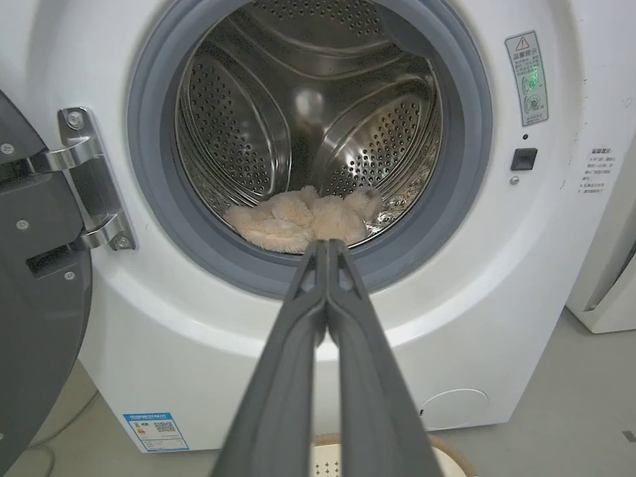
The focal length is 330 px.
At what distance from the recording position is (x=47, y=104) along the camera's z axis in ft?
0.891

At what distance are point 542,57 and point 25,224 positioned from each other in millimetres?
448

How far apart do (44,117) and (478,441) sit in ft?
2.359

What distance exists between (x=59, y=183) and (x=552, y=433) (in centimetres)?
77.4

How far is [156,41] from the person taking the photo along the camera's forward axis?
256 mm

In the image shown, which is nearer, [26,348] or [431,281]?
[26,348]

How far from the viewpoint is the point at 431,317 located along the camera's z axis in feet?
1.339

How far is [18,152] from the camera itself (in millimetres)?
237

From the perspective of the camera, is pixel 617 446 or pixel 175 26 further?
pixel 617 446

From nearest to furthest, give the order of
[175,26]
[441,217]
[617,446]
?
[175,26] → [441,217] → [617,446]

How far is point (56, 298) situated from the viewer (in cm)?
28.7

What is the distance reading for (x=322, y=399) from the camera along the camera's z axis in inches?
17.97

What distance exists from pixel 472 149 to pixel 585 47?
0.386 feet

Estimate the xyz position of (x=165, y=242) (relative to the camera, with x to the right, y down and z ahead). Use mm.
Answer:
(-161, 4, 353)

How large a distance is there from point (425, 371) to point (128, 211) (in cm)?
41.5

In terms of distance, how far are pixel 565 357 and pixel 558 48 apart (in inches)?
26.34

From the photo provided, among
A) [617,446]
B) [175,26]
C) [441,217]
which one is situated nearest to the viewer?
[175,26]

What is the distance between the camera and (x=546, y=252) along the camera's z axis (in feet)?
1.138

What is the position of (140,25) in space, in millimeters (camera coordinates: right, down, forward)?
(-140, -167, 251)

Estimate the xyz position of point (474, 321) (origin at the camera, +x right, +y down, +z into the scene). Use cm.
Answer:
(19.4, 10.4, 39.7)

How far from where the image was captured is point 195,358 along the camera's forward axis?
0.414 m

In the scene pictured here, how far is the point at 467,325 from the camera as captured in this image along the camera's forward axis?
0.400 meters

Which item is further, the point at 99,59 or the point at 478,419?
the point at 478,419
